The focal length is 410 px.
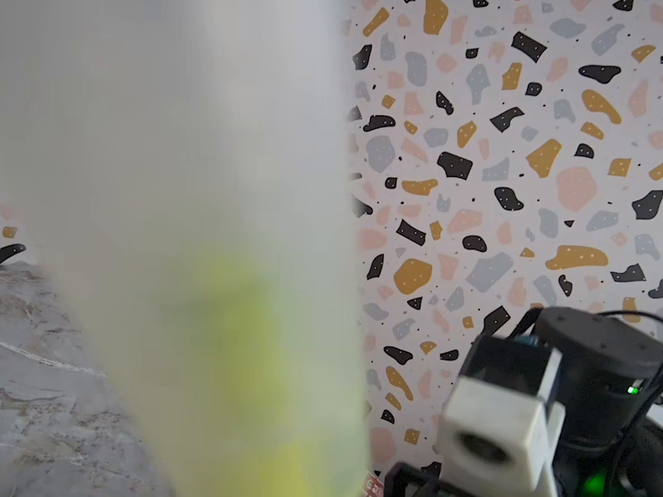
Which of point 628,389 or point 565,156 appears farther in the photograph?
point 565,156

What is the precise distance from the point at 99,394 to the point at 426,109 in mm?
636

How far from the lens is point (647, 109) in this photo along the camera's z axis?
65.0 centimetres

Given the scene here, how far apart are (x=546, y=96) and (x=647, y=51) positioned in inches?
4.69

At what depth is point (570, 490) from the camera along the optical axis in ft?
0.83

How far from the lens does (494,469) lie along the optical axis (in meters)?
0.16

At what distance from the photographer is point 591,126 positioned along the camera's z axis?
0.67m

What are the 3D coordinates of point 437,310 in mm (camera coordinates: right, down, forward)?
(172, 102, 718)

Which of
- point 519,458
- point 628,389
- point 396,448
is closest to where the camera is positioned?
point 519,458

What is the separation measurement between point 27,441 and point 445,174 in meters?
0.67

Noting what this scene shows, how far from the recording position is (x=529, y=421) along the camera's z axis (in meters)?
0.15

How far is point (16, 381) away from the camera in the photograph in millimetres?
399

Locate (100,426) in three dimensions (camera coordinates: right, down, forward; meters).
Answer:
(-0.268, 0.192, 0.419)

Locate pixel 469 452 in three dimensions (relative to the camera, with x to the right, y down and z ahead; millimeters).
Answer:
(54, 76, 164)

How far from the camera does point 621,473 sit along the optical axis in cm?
26.0

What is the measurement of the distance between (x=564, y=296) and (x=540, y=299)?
1.23 inches

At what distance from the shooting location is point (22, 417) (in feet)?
1.21

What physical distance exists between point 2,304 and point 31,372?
13.2 cm

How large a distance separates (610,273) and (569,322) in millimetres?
487

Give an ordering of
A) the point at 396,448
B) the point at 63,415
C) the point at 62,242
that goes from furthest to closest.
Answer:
the point at 396,448
the point at 63,415
the point at 62,242

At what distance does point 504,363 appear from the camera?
166 millimetres

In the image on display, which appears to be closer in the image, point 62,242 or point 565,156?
point 62,242

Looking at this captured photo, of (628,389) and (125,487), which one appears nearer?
(628,389)
